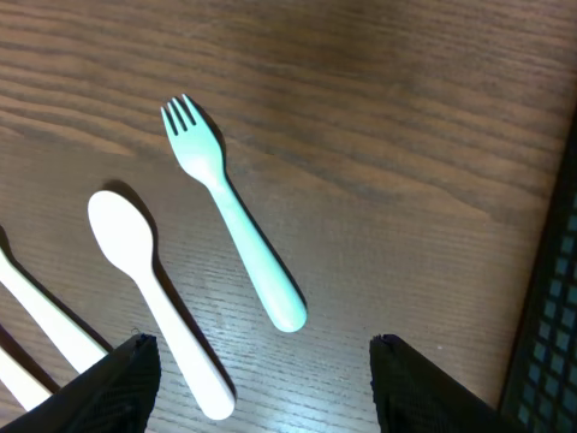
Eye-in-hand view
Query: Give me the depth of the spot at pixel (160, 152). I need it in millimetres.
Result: Roughly 237 mm.
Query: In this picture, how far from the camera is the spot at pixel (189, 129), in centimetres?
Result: I'd estimate 22.9 cm.
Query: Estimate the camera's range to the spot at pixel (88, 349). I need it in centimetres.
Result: Depth: 23.7 cm.
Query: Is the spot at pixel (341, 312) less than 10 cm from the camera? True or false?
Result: false
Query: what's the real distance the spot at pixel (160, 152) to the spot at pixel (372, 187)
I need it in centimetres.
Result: The distance is about 13.2 cm.
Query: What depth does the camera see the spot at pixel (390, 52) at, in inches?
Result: About 9.4 in from the camera.
